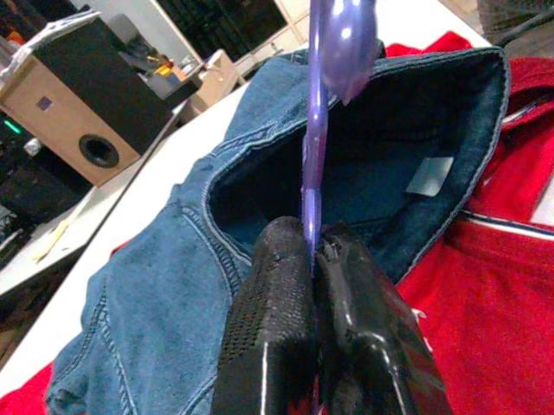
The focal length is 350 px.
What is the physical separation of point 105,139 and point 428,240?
1.033m

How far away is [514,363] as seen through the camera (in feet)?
0.411

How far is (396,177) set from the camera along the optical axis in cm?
20.4

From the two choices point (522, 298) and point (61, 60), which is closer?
point (522, 298)

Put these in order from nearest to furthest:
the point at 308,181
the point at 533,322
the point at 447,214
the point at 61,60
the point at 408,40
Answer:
1. the point at 308,181
2. the point at 533,322
3. the point at 447,214
4. the point at 408,40
5. the point at 61,60

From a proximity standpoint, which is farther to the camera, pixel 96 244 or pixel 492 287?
pixel 96 244

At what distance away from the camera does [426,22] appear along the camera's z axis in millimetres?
440

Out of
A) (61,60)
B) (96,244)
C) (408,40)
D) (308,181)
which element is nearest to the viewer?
(308,181)

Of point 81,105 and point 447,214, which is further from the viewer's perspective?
point 81,105

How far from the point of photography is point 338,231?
85 mm

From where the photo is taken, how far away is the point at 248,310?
61 mm

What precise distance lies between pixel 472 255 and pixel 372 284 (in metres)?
0.120

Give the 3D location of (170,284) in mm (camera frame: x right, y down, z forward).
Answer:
(-70, 47, 223)

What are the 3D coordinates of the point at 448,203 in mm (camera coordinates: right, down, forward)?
(83, -4, 172)

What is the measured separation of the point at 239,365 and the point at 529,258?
138 millimetres

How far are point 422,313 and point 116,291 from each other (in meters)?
0.202

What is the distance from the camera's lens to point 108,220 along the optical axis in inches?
29.35

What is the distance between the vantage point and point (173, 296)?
216 millimetres

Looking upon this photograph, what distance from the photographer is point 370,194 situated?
207mm

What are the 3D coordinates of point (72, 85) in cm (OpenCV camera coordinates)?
(-54.0, -33.1, 90.6)

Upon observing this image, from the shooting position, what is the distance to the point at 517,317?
135 millimetres

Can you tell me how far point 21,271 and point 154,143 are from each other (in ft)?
1.673

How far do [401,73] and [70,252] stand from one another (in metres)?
0.830
